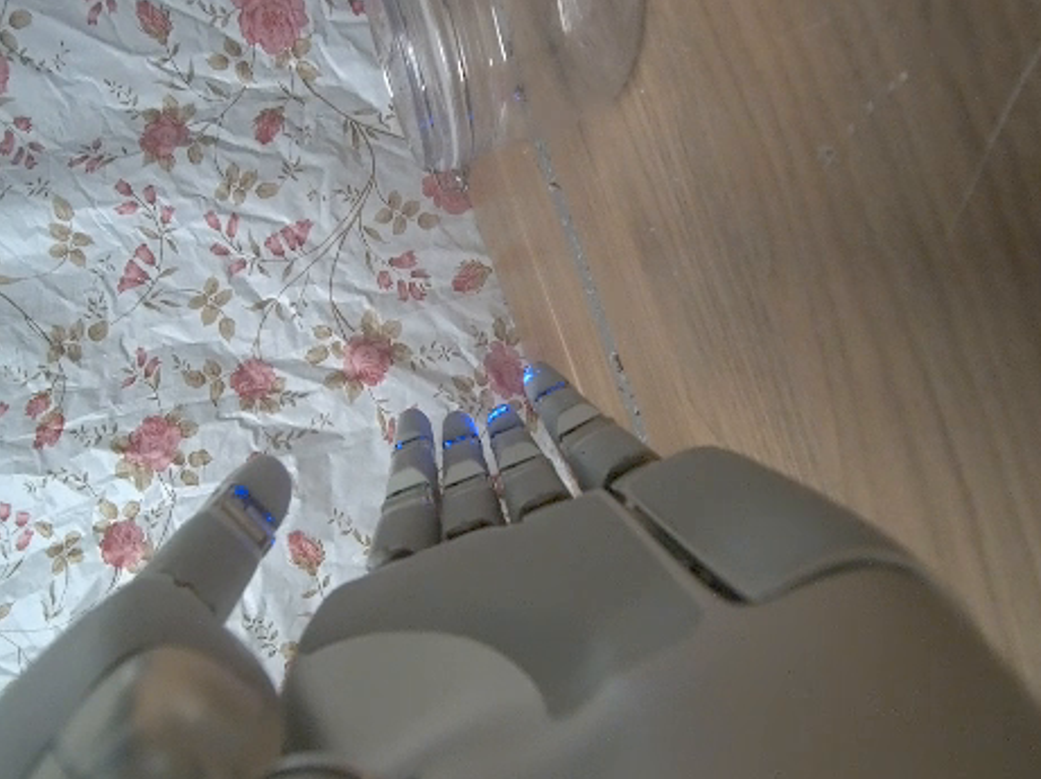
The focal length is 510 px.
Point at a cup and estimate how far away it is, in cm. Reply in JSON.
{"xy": [506, 59], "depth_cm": 17.8}
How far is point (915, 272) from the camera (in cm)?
12.2
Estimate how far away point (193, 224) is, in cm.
55.9
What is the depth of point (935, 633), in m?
0.047
